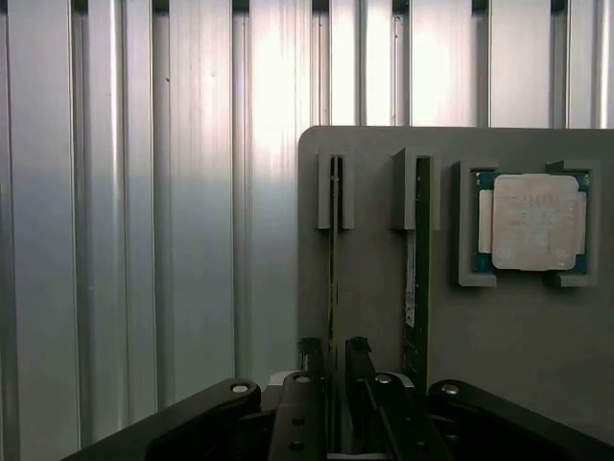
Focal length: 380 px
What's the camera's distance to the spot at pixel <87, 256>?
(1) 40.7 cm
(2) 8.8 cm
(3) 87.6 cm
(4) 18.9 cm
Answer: (4) 18.9 cm
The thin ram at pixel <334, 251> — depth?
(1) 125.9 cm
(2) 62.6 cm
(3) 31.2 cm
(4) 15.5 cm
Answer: (4) 15.5 cm
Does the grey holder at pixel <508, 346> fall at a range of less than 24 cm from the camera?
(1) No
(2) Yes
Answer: (2) Yes
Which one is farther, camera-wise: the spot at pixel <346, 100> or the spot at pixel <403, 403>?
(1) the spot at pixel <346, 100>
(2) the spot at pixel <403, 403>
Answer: (1) the spot at pixel <346, 100>
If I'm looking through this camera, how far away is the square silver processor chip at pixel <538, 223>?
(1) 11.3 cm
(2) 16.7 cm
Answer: (2) 16.7 cm
